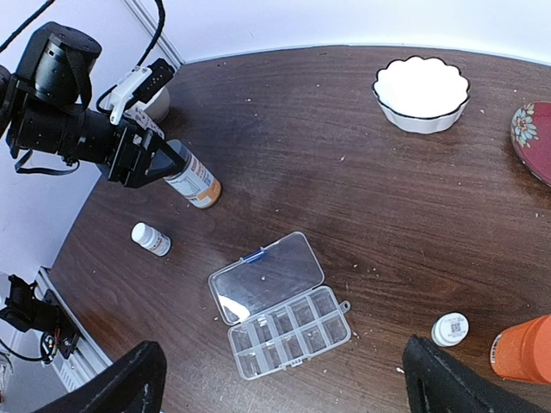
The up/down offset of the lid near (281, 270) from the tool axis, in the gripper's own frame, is 11.8cm down.
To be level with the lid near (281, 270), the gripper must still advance 21.4cm.
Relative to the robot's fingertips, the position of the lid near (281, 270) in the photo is higher.
